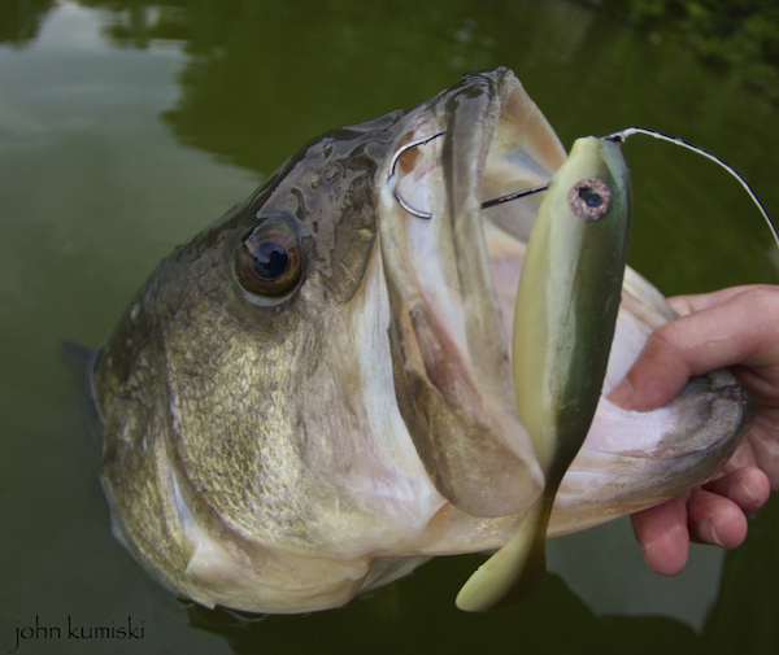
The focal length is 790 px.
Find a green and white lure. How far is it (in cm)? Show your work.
Position in the image: (566, 337)
Opposite edges: (496, 606), (621, 131)
Size in pixels = sqrt((621 - 496)^2 + (606 - 131)^2) = 491 px
Physical size: about 11.4 cm
Distance = focal length * physical size / size in pixels = 790 * 11.4 / 491 = 18.3 cm
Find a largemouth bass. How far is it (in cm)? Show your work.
Position in the image: (368, 370)
Opposite edges: (103, 484), (632, 271)
Size in pixels = sqrt((632 - 103)^2 + (484 - 271)^2) = 570 px
Physical size: about 16.9 cm
Distance = focal length * physical size / size in pixels = 790 * 16.9 / 570 = 23.4 cm
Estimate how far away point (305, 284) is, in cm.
23.6
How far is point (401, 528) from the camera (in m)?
0.229
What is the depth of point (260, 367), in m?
0.250
